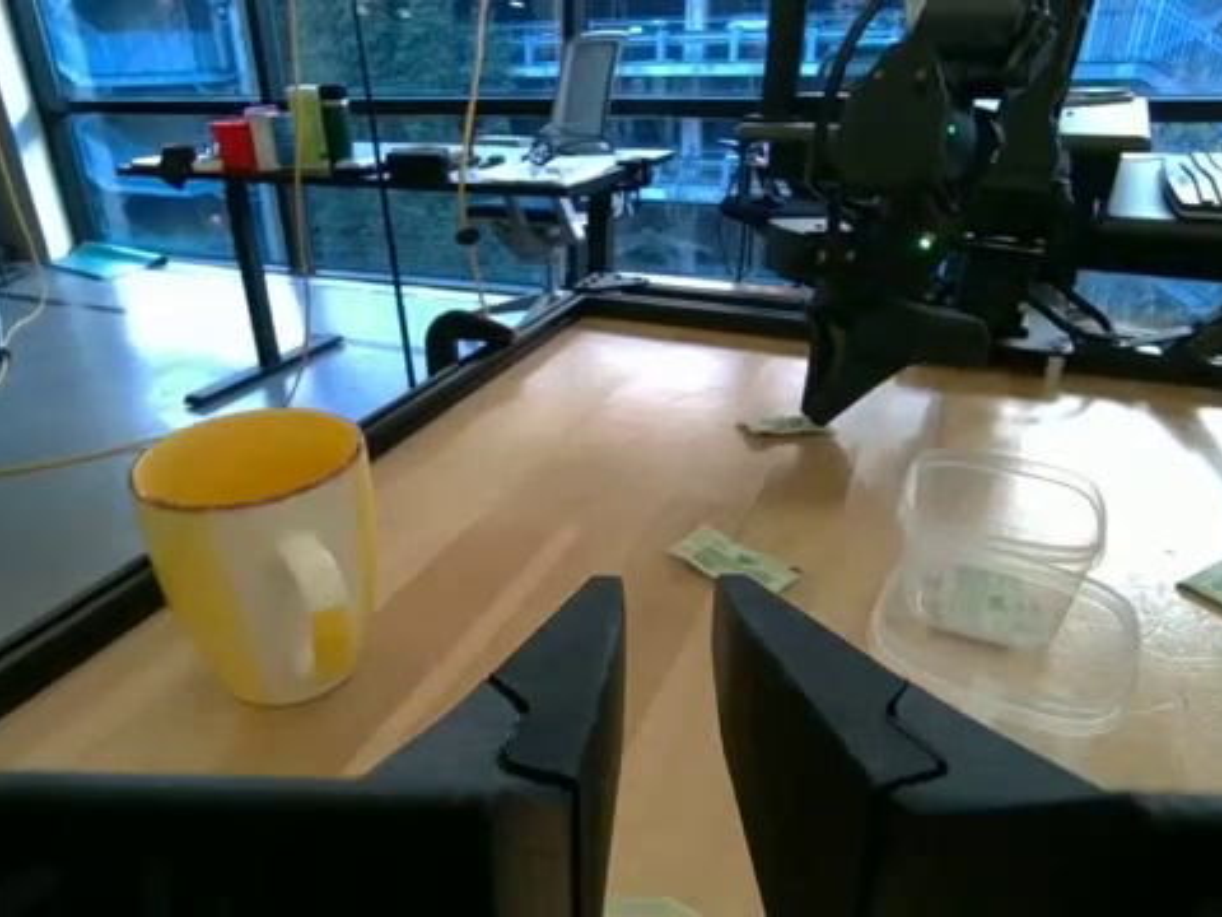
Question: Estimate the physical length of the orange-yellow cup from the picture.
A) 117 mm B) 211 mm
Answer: A)

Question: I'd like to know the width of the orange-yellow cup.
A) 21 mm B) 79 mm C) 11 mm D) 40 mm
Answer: B)

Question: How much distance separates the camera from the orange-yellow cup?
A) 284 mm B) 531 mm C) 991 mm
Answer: A)

